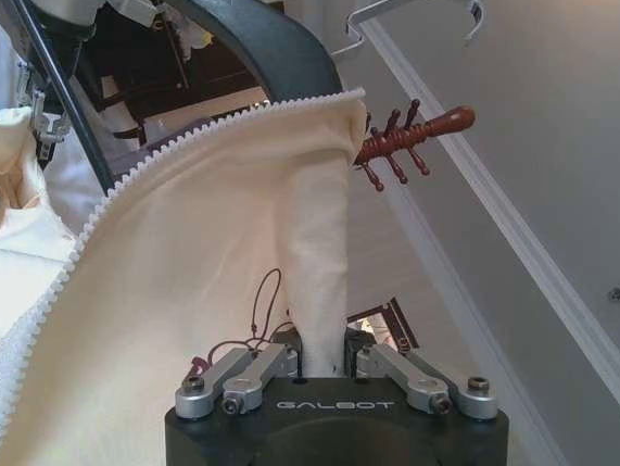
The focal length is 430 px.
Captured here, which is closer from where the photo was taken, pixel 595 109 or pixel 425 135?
pixel 425 135

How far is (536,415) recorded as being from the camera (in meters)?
3.172

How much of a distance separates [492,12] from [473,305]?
2234mm

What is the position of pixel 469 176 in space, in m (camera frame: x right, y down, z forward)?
(1.154, -0.407, 3.111)

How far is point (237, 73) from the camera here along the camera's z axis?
5020 millimetres

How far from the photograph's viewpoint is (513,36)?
2453 mm

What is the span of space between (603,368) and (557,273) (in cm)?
59.2

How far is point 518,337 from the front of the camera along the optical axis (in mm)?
3108

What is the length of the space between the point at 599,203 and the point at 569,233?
0.313 m

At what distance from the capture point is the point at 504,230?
288.5 centimetres

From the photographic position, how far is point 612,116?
201.8 cm

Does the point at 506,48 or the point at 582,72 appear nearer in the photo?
the point at 582,72

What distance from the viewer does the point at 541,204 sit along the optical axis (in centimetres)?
264.7

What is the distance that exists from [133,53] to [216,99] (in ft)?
5.576

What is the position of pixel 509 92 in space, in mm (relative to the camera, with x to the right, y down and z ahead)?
(1213, -851, 2619)

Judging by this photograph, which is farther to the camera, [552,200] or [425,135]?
[552,200]

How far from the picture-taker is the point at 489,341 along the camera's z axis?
3.489 m
